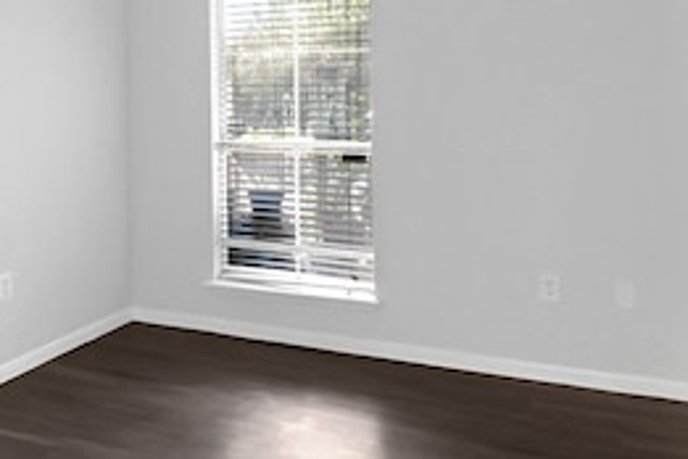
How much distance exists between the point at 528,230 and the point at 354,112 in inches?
42.0

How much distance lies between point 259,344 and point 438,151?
4.78ft

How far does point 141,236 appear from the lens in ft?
14.9

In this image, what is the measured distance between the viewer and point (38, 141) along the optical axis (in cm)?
372

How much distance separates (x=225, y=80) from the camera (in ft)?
14.2

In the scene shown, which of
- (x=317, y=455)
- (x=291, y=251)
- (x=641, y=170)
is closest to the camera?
(x=317, y=455)

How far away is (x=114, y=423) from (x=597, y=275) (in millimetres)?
2272

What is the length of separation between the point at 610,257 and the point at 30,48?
298 cm

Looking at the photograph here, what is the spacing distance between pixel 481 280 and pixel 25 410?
2.23 meters

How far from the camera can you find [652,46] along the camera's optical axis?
3489 mm

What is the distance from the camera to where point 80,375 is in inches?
148

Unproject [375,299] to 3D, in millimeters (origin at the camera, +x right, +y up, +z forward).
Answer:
(143, -343, 4116)

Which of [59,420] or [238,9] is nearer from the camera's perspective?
[59,420]

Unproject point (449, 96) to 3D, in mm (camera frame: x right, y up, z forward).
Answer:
(511, 679, 3805)

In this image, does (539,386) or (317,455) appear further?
(539,386)

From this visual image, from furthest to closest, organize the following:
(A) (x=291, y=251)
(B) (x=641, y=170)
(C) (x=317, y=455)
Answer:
(A) (x=291, y=251) > (B) (x=641, y=170) > (C) (x=317, y=455)

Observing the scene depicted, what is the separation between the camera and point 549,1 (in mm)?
3582

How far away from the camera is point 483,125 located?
3.78 m

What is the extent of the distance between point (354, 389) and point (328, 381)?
152mm

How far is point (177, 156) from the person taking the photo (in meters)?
4.40

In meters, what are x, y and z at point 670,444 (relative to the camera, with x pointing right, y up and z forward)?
(1.24, -0.80, 3.27)

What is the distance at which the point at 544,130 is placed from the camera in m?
3.70

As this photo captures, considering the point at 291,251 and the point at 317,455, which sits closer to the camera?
the point at 317,455
